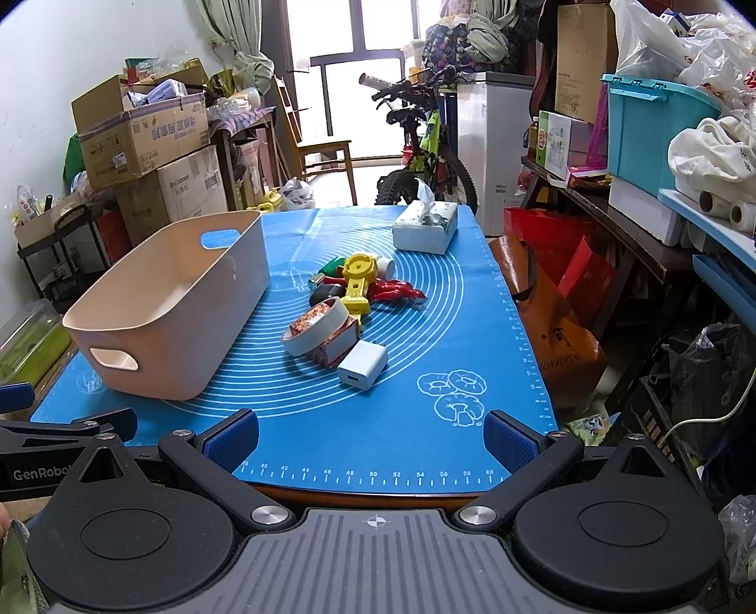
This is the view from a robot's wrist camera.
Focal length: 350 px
The true width of the white charger is 1.5 inches.
In the real scene, the tissue box at <429, 233> and the tape roll at <319, 322> are separated by 11.6 inches, point to point.
The z-distance from the camera to the white charger is 14.1 inches.
Between the tape roll at <319, 322> and the tissue box at <429, 233>, the lens is nearest to the tape roll.
